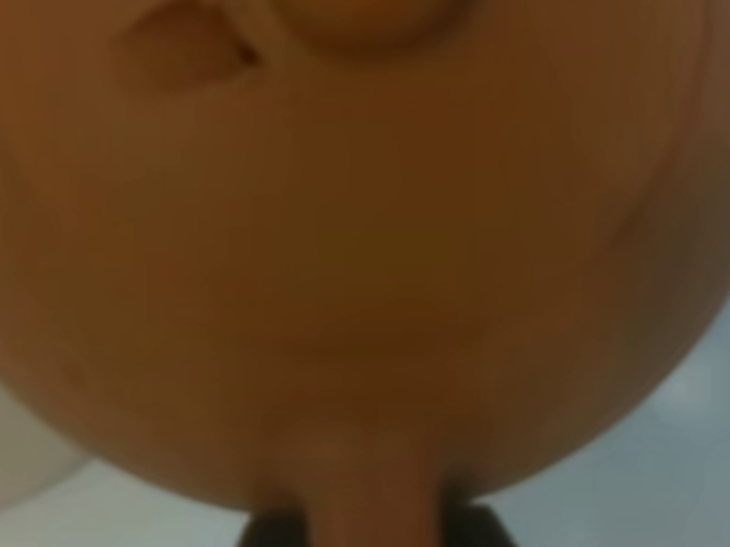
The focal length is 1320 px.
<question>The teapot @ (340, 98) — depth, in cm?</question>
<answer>Approximately 12 centimetres.</answer>
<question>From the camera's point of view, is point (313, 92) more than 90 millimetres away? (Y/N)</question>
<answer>Y</answer>
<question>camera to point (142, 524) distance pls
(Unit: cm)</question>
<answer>About 23 centimetres from the camera.</answer>
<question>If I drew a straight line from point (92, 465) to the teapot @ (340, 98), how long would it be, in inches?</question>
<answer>Approximately 5 inches.</answer>
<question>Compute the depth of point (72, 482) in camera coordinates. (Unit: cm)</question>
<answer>It's 23 centimetres away.</answer>
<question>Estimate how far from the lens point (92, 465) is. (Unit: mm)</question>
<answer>Looks like 229 millimetres.</answer>
